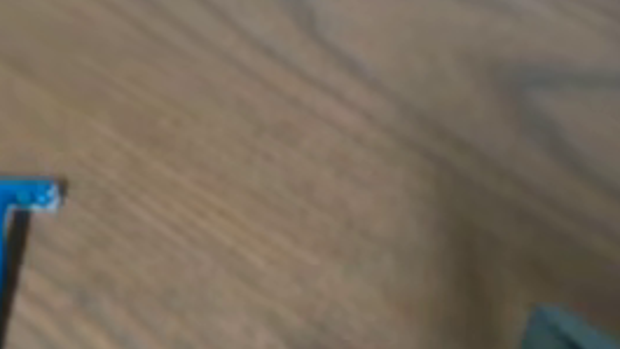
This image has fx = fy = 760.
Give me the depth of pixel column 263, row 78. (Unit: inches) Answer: approx. 14.0 in
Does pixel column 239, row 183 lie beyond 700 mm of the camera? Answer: no
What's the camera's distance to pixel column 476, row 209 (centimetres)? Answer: approx. 32.6 cm
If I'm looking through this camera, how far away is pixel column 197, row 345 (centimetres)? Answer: approx. 30.7 cm
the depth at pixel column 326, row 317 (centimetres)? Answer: approx. 31.0 cm
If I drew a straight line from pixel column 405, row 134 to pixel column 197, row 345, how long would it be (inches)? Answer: approx. 5.0 in
